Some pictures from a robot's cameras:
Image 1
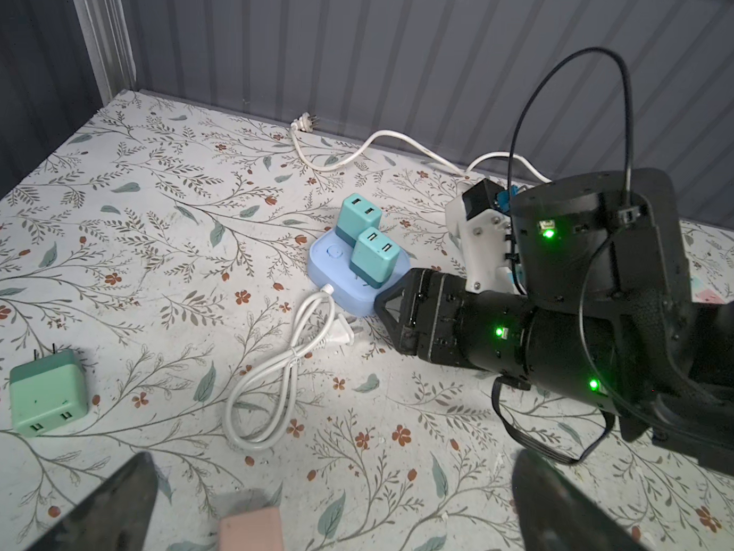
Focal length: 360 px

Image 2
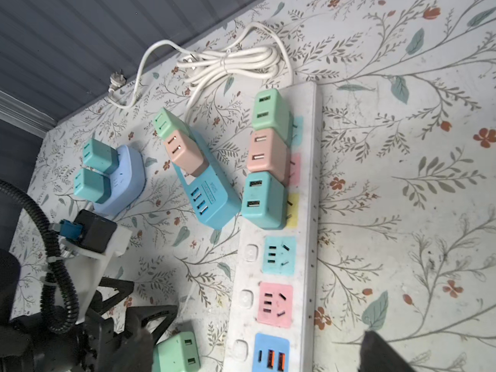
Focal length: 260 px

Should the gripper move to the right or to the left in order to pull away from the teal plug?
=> right
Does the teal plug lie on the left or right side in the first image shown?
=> left
